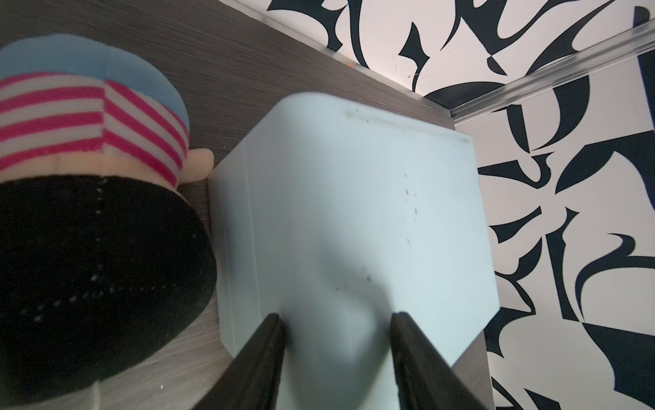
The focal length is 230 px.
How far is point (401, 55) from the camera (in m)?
0.412
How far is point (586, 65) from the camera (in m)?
0.450
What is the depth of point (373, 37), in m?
0.366
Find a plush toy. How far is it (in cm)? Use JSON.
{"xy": [107, 265], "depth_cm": 9.3}
